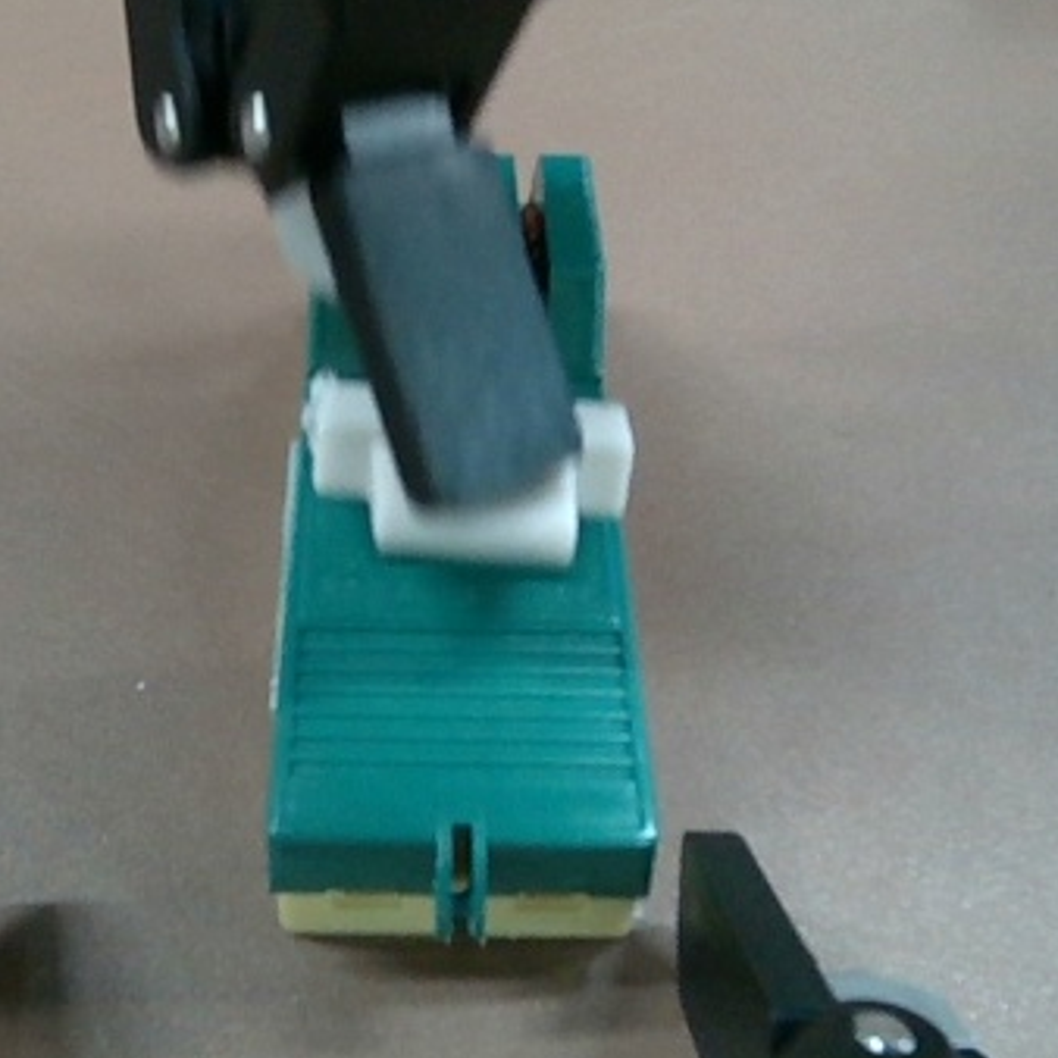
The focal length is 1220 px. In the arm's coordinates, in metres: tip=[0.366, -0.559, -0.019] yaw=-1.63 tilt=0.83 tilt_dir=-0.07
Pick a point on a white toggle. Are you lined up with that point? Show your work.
White toggle: pixel (477, 530)
Where the gripper would land, going straight down: (328, 901)
Offset right in the picture ≈ 0.020 m
Offset up in the picture ≈ 0.024 m
Picture right, in the arm's axes = (cos(yaw), sin(yaw)) = (cos(-1.63), sin(-1.63)) = (-0.059, -0.998)
Picture up, in the arm's axes = (-sin(yaw), cos(yaw)) = (0.998, -0.059)
Move = offset right × picture right + offset up × picture up = 0.020 × (-0.059, -0.998) + 0.024 × (0.998, -0.059) = (0.023, -0.021) m
New position = tip + move = (0.366, -0.559) + (0.023, -0.021) = (0.389, -0.580) m
Length of the move = √(0.023² + (-0.021)²) = 0.031 m
Lined up (within 0.02 m)? 0.031 ≥ 0.02, so no
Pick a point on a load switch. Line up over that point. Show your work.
Load switch: pixel (461, 696)
Where the gripper would land, going straight down: (328, 901)
Offset right in the picture ≈ 0.017 m
Offset up in the picture ≈ 0.007 m
Picture right, in the arm's axes = (cos(yaw), sin(yaw)) = (cos(-1.63), sin(-1.63)) = (-0.059, -0.998)
Picture up, in the arm's axes = (-sin(yaw), cos(yaw)) = (0.998, -0.059)
Move = offset right × picture right + offset up × picture up = 0.017 × (-0.059, -0.998) + 0.007 × (0.998, -0.059) = (0.006, -0.017) m
New position = tip + move = (0.366, -0.559) + (0.006, -0.017) = (0.372, -0.576) m
Length of the move = √(0.006² + (-0.017)²) = 0.018 m
Already lined up (within 0.02 m)? 0.018 < 0.02, so yes
